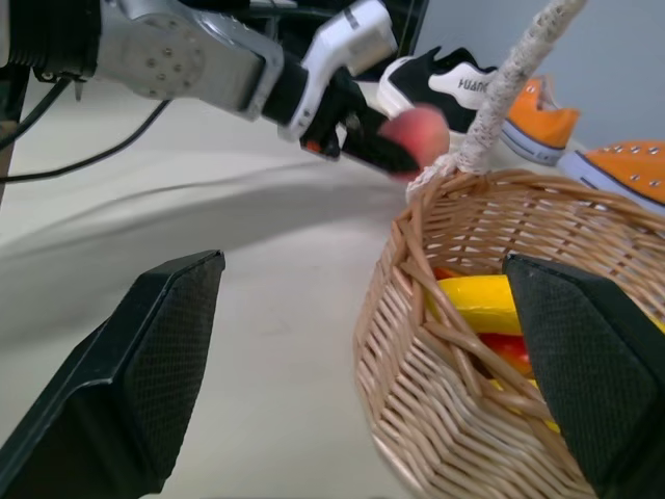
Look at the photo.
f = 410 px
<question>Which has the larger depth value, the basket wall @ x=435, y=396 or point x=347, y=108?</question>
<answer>Probably point x=347, y=108.</answer>
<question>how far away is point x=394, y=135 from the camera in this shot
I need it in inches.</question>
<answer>13.5 in from the camera.</answer>
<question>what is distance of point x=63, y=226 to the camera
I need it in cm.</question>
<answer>30.2 cm or so.</answer>
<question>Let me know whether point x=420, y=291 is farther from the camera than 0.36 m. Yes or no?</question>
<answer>No.</answer>
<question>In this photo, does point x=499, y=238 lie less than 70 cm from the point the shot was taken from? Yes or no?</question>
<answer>Yes.</answer>
